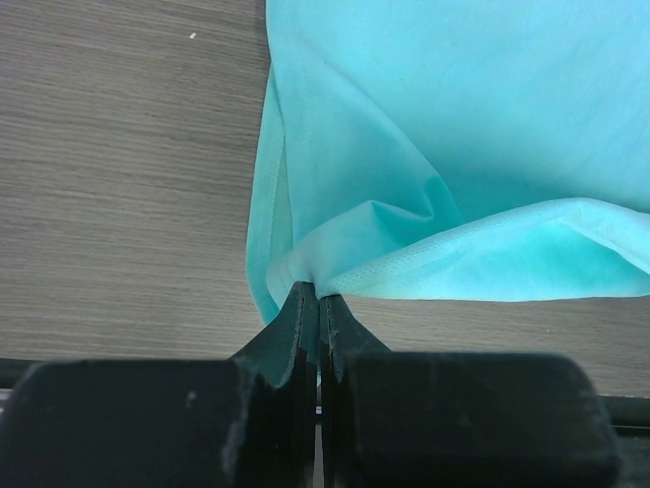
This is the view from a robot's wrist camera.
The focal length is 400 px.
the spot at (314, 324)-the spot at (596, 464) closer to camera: The spot at (596, 464)
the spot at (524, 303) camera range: 0.303 meters
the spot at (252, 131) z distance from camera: 0.238 meters
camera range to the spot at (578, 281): 0.273 meters
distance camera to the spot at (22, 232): 0.237 meters
